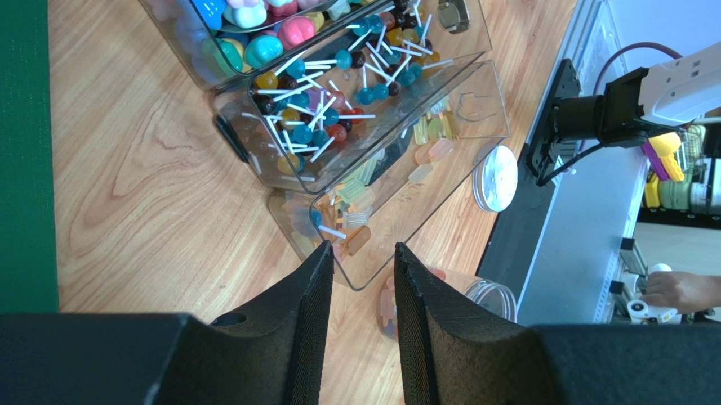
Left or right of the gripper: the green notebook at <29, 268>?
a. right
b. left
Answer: b
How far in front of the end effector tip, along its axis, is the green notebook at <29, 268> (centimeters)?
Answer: 1.2 centimeters
